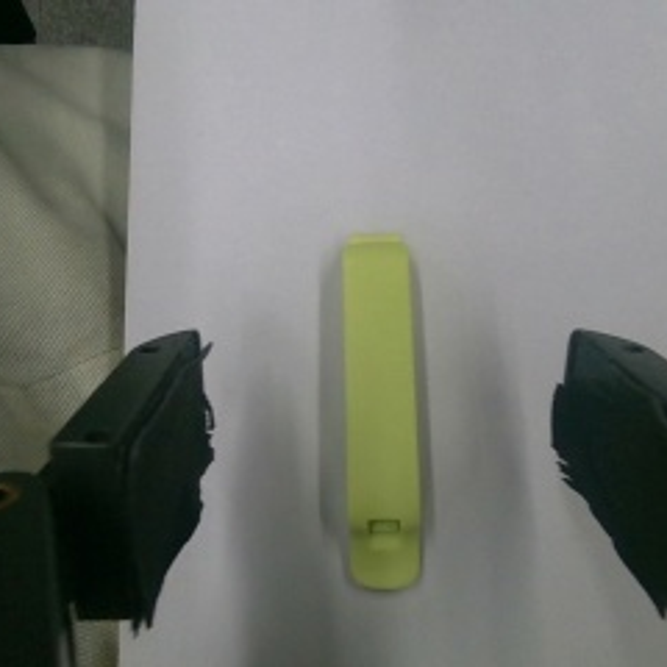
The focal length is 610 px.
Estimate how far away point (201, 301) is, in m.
0.128
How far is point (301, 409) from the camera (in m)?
0.123
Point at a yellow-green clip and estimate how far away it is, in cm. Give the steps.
Position in the image: (382, 409)
Edge pixels: (377, 234), (387, 589)
Span in pixels = √((387 − 377)² + (589 − 234)²) = 355 px
True span ≈ 6.8 cm
Distance from the camera = focal length × true span ÷ span in pixels = 610 × 6.8 ÷ 355 = 11.7 cm
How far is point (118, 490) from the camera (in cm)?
6.6
